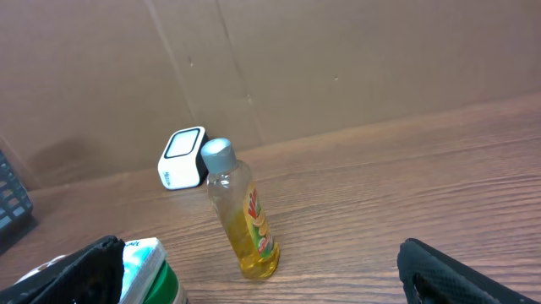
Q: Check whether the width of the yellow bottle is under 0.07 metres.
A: Yes.
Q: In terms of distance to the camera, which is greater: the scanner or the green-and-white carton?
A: The scanner is the farther one.
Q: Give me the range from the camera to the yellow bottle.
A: It's 0.288 metres away.
